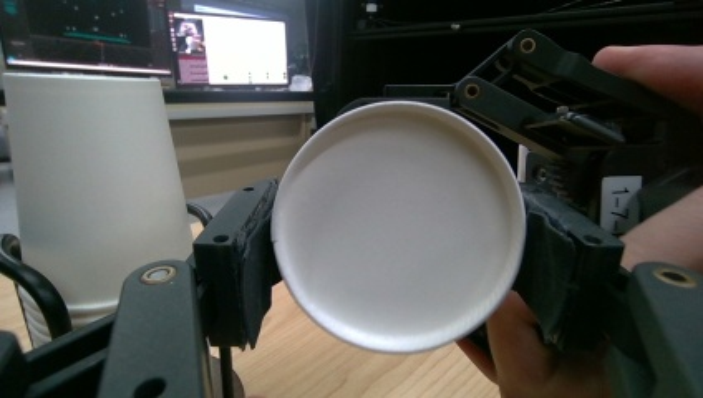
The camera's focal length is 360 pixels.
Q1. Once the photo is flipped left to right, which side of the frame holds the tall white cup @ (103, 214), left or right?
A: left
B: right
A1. B

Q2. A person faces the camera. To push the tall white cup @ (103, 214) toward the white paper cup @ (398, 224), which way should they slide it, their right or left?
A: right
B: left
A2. B

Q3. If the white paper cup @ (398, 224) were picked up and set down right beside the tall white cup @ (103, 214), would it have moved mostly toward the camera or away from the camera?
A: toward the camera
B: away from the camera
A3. B

